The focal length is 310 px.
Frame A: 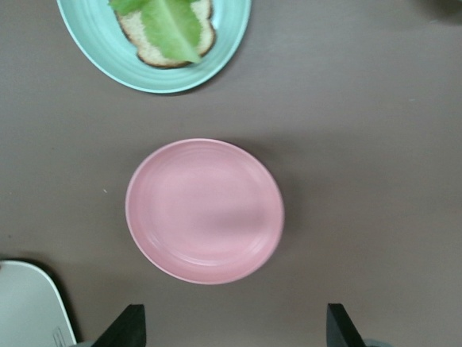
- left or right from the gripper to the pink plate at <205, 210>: left
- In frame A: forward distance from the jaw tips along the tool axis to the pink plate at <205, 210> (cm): 25.0
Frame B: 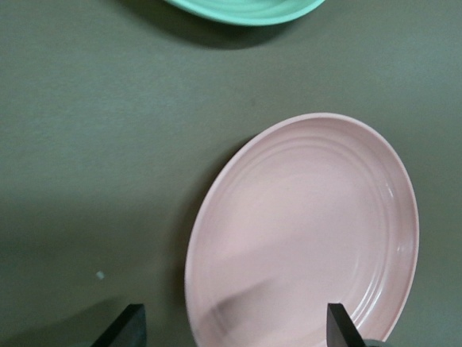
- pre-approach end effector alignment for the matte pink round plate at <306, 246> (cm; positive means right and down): (4.7, -1.7)
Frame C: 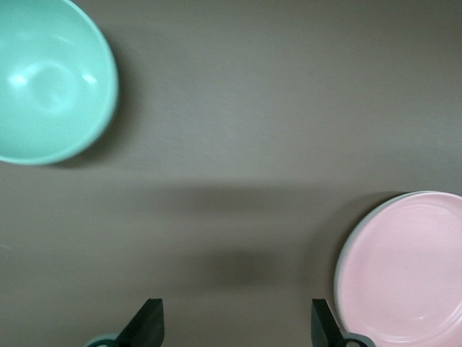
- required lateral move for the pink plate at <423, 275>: right
